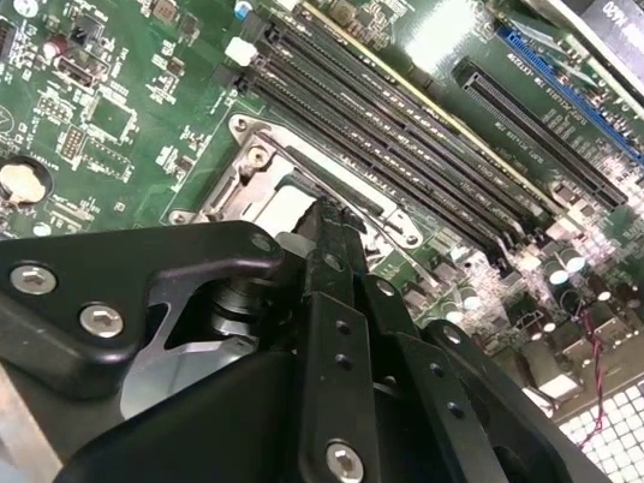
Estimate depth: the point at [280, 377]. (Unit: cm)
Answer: 8.1 centimetres
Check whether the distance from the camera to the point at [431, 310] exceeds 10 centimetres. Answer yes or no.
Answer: yes
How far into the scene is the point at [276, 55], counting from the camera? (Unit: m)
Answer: 0.175 metres
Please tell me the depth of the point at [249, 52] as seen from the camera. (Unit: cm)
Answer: 16.2 centimetres
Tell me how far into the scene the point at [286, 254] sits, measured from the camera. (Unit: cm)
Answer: 12.2 centimetres
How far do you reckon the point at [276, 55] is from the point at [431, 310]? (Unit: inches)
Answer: 5.8 inches
